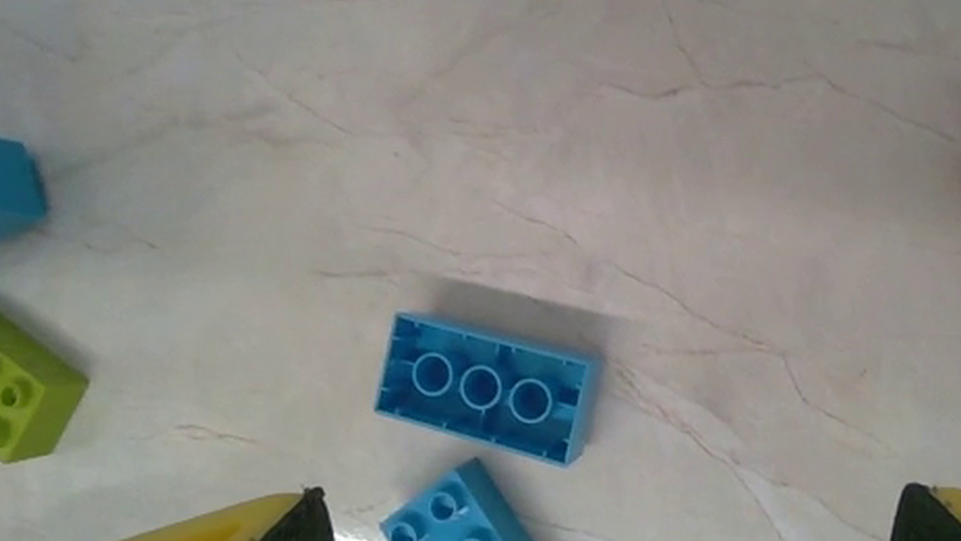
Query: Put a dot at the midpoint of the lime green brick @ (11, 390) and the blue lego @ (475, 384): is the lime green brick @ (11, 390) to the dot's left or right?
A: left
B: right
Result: A
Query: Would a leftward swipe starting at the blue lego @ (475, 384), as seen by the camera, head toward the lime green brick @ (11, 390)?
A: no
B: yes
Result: B
